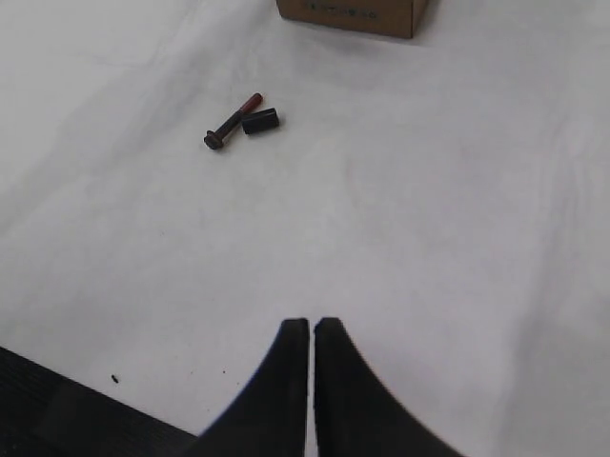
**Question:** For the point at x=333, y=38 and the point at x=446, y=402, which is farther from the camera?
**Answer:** The point at x=333, y=38

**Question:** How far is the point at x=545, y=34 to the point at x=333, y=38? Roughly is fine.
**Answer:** 8 inches

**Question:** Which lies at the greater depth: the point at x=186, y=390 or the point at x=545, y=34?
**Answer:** The point at x=545, y=34

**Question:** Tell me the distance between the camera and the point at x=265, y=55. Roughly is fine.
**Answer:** 20 inches

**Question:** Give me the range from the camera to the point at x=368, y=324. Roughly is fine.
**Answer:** 14 inches

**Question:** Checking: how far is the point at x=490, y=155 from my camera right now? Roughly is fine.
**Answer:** 16 inches

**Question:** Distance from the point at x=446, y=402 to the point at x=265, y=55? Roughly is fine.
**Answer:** 15 inches

